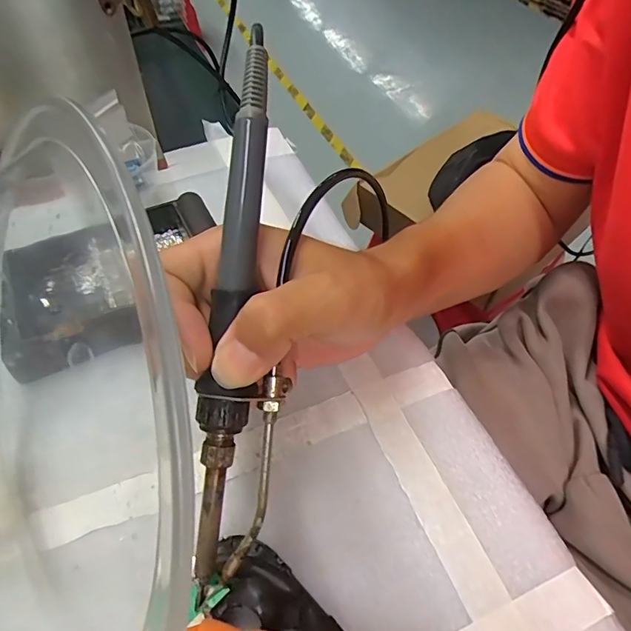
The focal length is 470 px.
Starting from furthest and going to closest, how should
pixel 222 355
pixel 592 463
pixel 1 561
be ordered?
pixel 592 463
pixel 1 561
pixel 222 355

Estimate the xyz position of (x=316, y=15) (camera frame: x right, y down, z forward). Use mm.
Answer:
(5, -1414, 2230)

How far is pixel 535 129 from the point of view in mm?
328

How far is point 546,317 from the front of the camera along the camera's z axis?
37.9 cm

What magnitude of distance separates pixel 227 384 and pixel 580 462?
292 mm

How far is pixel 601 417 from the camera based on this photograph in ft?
1.14

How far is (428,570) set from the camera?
197 millimetres

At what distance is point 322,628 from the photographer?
0.18 m

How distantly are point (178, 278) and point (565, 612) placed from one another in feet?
0.66

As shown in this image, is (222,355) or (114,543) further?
(114,543)

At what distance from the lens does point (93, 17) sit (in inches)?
11.72

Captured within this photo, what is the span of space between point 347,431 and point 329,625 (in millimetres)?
83

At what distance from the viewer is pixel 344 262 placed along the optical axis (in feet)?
0.65

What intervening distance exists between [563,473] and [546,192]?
0.673 ft

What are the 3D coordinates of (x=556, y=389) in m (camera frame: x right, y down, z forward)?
(0.184, 0.057, 0.361)

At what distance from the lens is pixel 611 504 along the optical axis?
1.051ft

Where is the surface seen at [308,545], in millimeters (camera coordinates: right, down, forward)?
(-3, 99, 204)

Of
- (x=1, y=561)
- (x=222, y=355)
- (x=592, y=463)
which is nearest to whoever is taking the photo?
(x=222, y=355)

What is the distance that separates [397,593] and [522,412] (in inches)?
8.36

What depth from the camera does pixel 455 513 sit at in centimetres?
21.1

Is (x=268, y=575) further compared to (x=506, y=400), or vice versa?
(x=506, y=400)

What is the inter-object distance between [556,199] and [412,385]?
8.08 inches

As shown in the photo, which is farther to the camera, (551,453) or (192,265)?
(551,453)
